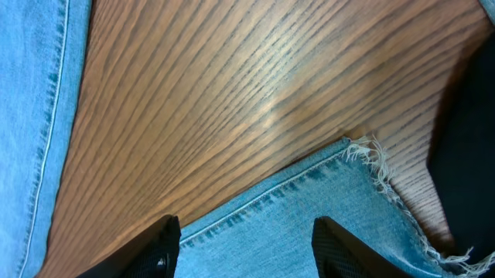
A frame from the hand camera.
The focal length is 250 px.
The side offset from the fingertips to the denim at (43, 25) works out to 7.0 inches to the left.
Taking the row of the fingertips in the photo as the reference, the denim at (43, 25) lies above it.
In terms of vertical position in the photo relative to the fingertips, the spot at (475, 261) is further down.
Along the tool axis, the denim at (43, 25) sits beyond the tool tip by 6.5 inches.
